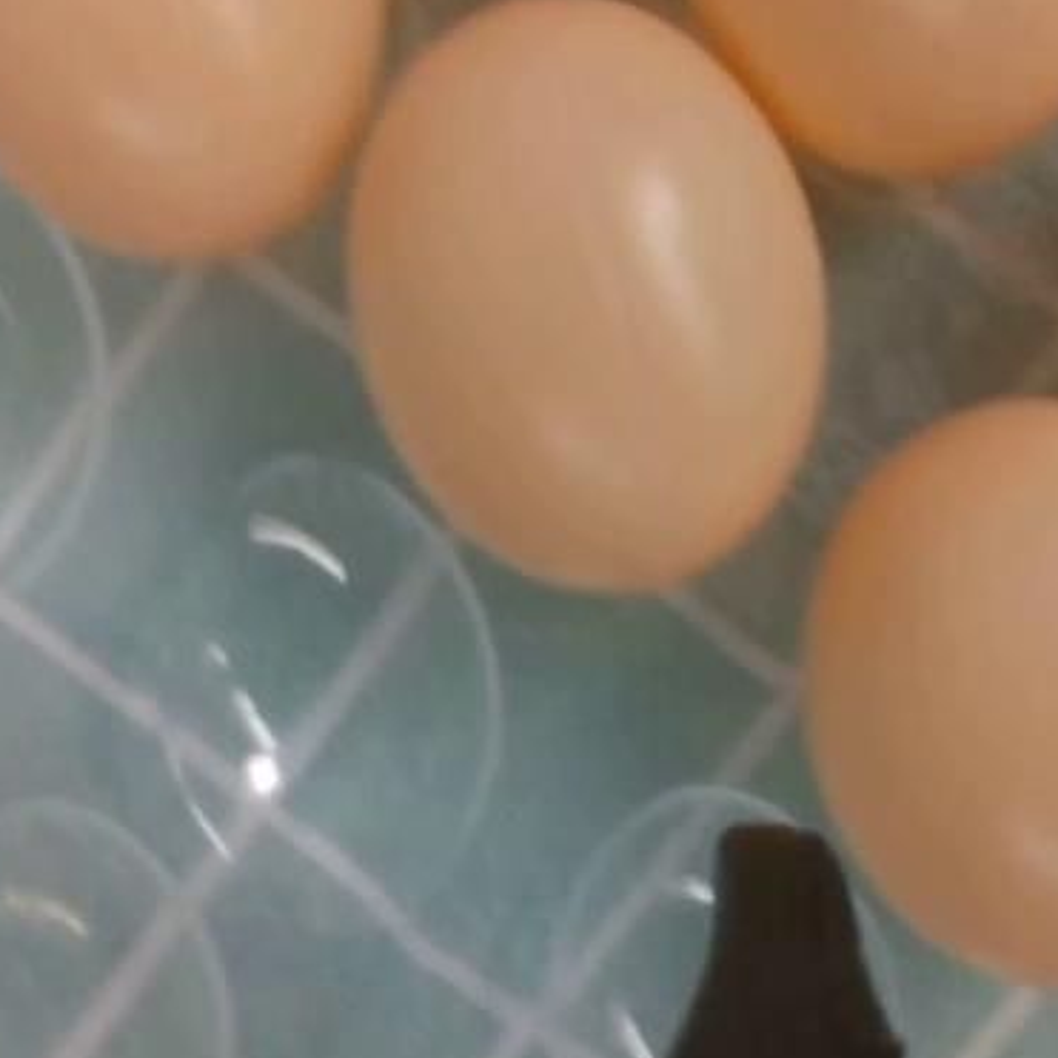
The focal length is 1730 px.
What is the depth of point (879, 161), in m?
0.164
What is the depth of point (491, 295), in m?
0.155
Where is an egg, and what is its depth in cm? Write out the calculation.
Pixel: (1050, 691)
Edges: (1052, 400), (1052, 988)
Apparent size = 988 - 400 = 588 px
Physical size ≈ 5.4 cm
Distance from the camera = focal length * physical size / apparent size = 1730 * 5.4 / 588 = 15.9 cm
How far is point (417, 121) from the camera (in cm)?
16.1
